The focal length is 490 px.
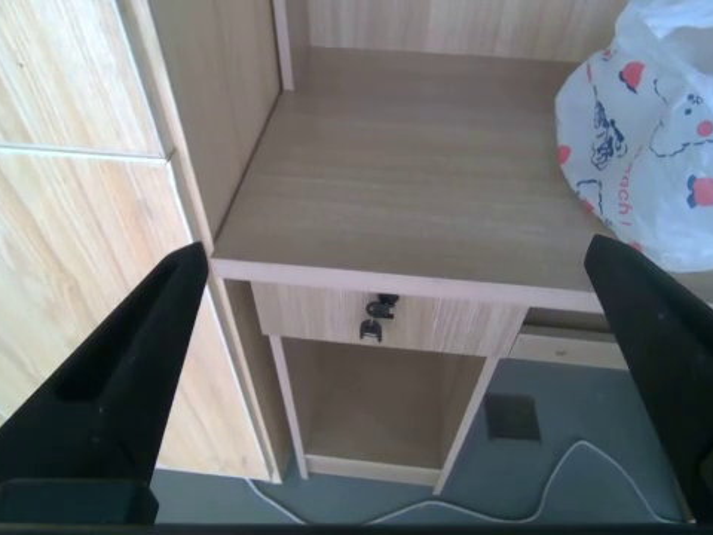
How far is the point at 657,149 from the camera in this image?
16.28 inches

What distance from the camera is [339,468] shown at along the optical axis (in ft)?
2.960

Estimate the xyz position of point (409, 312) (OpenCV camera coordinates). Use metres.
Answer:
(0.055, 0.048, 0.506)

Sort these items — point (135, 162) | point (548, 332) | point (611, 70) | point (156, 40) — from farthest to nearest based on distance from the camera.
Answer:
point (548, 332)
point (611, 70)
point (135, 162)
point (156, 40)

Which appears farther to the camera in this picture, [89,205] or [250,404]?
[250,404]

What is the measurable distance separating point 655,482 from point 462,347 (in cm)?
72.7

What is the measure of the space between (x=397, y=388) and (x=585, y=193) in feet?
1.886

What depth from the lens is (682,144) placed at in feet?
1.299

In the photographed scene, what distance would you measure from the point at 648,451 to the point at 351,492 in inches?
24.63

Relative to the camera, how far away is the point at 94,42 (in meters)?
0.318

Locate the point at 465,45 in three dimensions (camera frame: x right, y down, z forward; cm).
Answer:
(16.1, -32.5, 71.9)

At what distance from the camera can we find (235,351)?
581 millimetres

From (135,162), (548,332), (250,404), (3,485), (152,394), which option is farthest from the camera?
(250,404)

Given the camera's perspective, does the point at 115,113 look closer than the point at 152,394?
No

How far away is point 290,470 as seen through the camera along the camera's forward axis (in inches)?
37.42

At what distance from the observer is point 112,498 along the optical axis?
0.066m

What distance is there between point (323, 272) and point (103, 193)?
0.201m

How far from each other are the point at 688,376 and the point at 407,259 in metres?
0.379

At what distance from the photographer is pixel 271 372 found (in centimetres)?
71.0

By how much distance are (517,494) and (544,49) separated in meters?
0.798

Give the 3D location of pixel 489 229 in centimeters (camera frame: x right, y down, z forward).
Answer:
(13.6, -3.8, 49.9)

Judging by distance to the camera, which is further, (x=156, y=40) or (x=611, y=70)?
(x=611, y=70)

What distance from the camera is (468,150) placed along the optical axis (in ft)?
1.915
